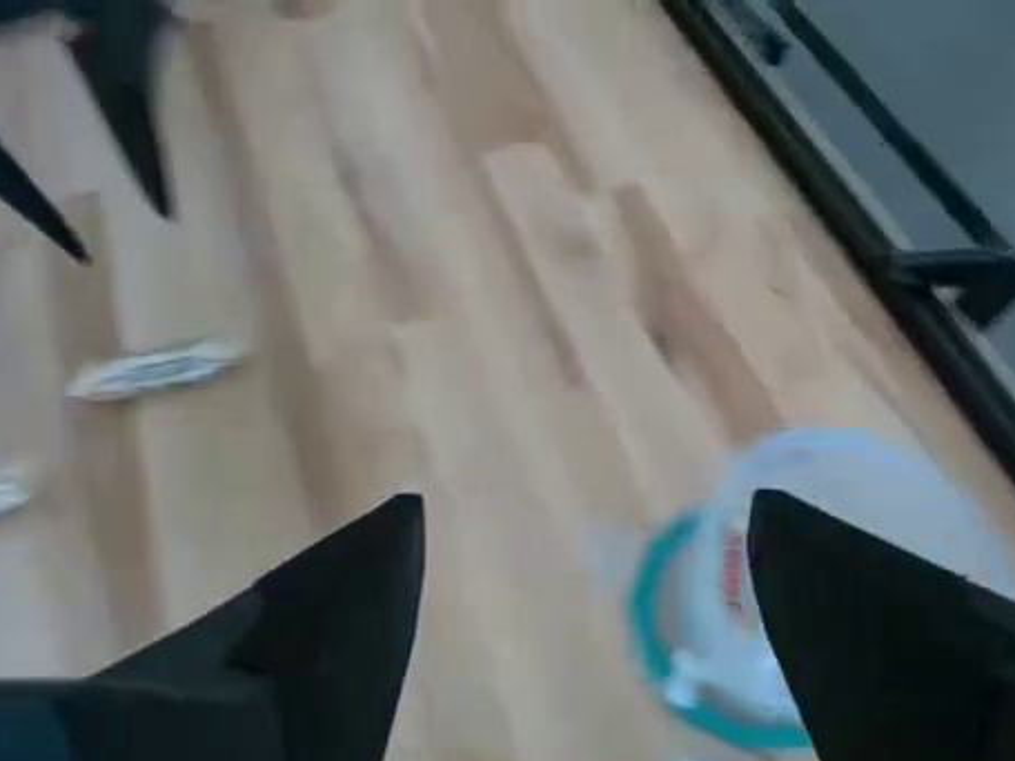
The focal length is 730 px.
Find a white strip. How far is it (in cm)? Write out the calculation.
Pixel: (174, 368)
Opposite edges: (67, 390), (243, 353)
Size in the image = sqrt((243 - 67)^2 + (390 - 353)^2) = 180 px
Physical size: about 8.4 cm
Depth = focal length * physical size / size in the image = 730 * 8.4 / 180 = 34.1 cm
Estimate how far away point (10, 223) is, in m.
0.395
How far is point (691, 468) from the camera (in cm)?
35.3
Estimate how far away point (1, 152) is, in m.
0.248
